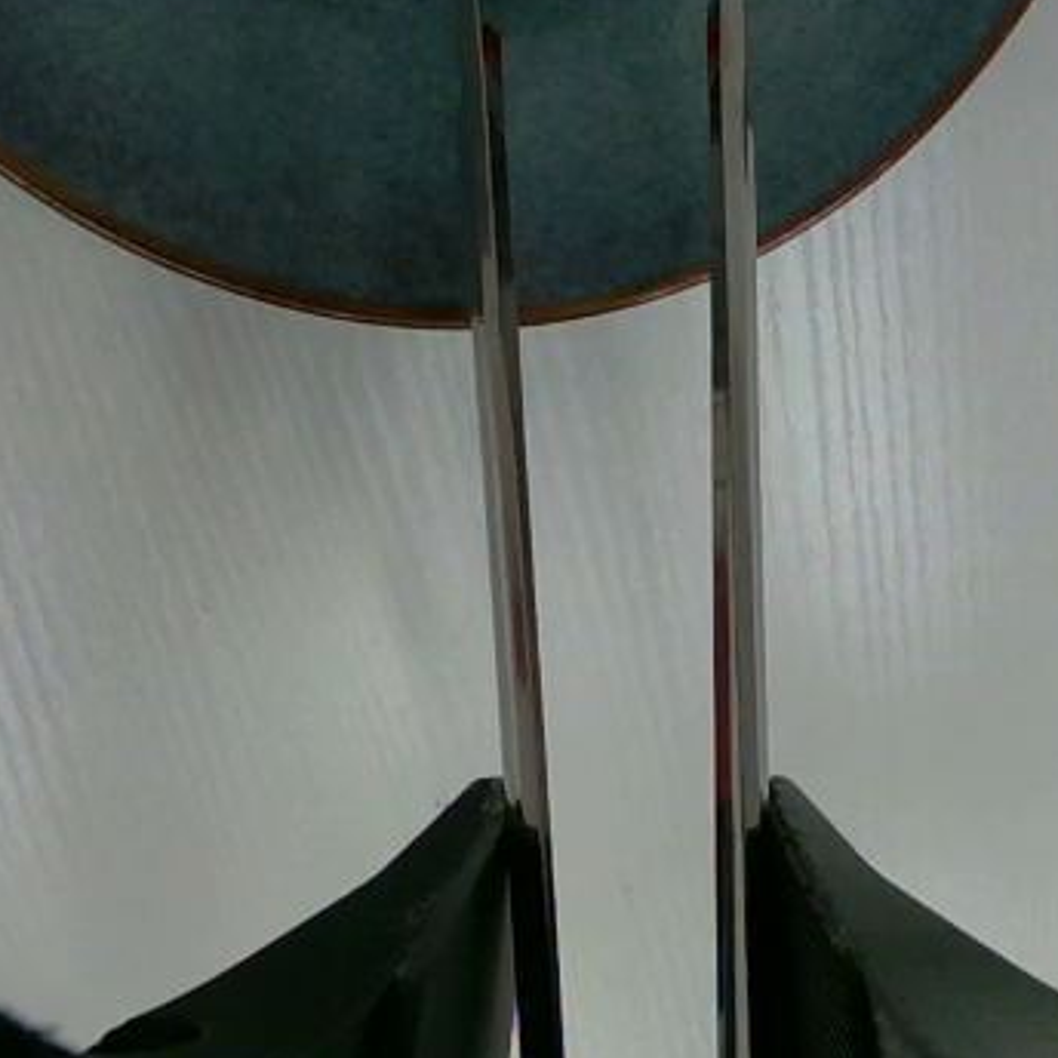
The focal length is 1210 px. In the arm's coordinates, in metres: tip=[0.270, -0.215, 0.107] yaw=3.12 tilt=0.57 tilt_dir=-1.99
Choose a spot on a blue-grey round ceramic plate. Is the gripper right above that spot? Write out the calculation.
Blue-grey round ceramic plate: pixel (222, 84)
Where the gripper would land: (522, 593)
Error right in the picture ≈ -0.044 m
Error up in the picture ≈ 0.088 m
Picture right, in the arm's axes = (cos(yaw), sin(yaw)) = (cos(3.12), sin(3.12)) = (-1.000, 0.022)
Picture up, in the arm's axes = (-sin(yaw), cos(yaw)) = (-0.022, -1.000)
Move = error right * picture right + error up * picture up = -0.044 * (-1.000, 0.022) + 0.088 * (-0.022, -1.000) = (0.042, -0.089) m
Goal = tip + move = (0.270, -0.215) + (0.042, -0.089) = (0.312, -0.304) m
Length of the move = sqrt(0.042^2 + (-0.089)^2) = 0.098 m
Lined up (within 0.02 m)? 0.098 >= 0.02, so no
